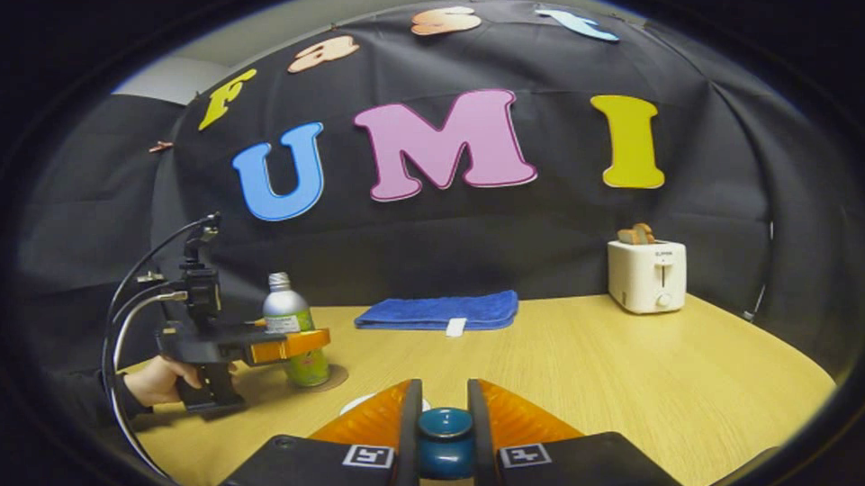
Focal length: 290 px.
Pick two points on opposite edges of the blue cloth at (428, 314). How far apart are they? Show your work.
Actual span ≈ 37.2 cm
Edges: (355, 320), (517, 308)
Span in the image = √((517 - 355)² + (320 - 308)²) = 162 px
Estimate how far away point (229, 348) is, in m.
0.252
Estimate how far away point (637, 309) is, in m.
0.457
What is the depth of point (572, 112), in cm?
48.9
